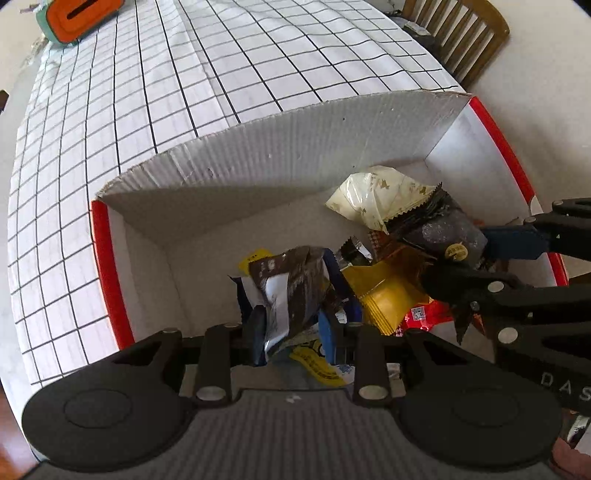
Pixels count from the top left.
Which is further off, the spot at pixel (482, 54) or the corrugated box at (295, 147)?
The spot at pixel (482, 54)
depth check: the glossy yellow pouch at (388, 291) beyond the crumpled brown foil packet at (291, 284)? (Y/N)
Y
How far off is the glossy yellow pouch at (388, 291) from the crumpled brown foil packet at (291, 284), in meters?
0.080 m
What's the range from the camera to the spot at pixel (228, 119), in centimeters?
26.8 cm
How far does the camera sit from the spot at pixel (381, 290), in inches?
7.2 in
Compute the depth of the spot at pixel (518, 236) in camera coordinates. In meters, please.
0.108 m
